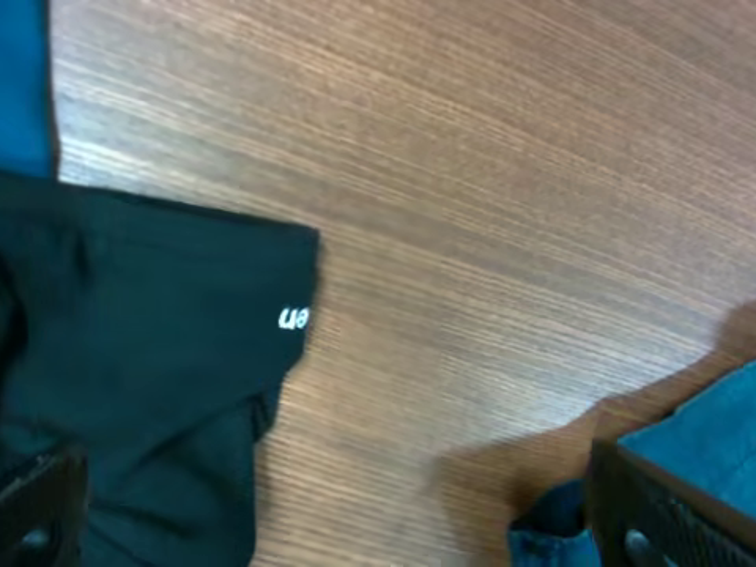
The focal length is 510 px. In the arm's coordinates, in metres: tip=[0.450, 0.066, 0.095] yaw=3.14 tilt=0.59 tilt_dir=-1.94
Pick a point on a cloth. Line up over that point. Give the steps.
Cloth: pixel (752, 440)
Spot straight below the gripper: (275, 395)
Offset right in the image: about 0.225 m
Offset up in the image: about -0.026 m
Image right, in the arm's axes = (cos(yaw), sin(yaw)) = (cos(3.14), sin(3.14)) = (-1.000, 0.002)
Image up, in the arm's axes = (-sin(yaw), cos(yaw)) = (-0.002, -1.000)
Move = offset right * image right + offset up * image up = 0.225 * (-1.000, 0.002) + (-0.026) * (-0.002, -1.000) = (-0.225, 0.026) m
Goal = tip + move = (0.450, 0.066) + (-0.225, 0.026) = (0.225, 0.092) m
Distance to move = sqrt((-0.225)^2 + 0.026^2) = 0.226 m
Lined up before the move (within 0.02 m)? 0.226 >= 0.02, so no
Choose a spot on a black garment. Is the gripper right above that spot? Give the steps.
Black garment: pixel (59, 307)
Spot straight below the gripper: (275, 395)
Offset right in the image: about -0.075 m
Offset up in the image: about 0.031 m
Image right, in the arm's axes = (cos(yaw), sin(yaw)) = (cos(3.14), sin(3.14)) = (-1.000, 0.002)
Image up, in the arm's axes = (-sin(yaw), cos(yaw)) = (-0.002, -1.000)
Move = offset right * image right + offset up * image up = -0.075 * (-1.000, 0.002) + 0.031 * (-0.002, -1.000) = (0.075, -0.031) m
Goal = tip + move = (0.450, 0.066) + (0.075, -0.031) = (0.525, 0.035) m
Distance to move = sqrt(0.075^2 + (-0.031)^2) = 0.081 m
Lined up (within 0.02 m)? 0.081 >= 0.02, so no
